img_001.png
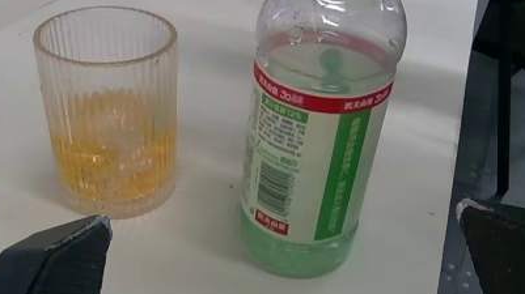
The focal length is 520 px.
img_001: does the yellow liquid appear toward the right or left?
left
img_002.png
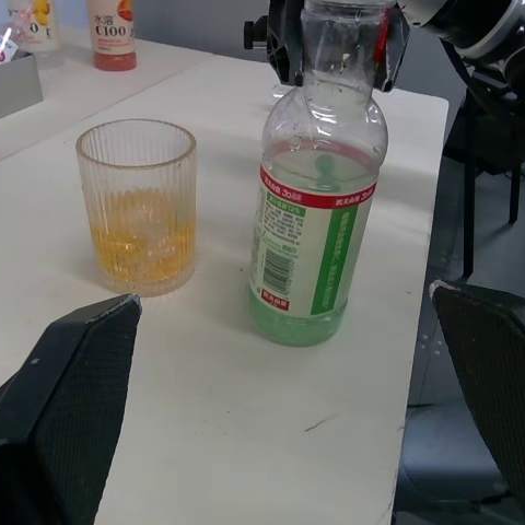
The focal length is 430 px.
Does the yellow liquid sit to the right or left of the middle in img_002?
left
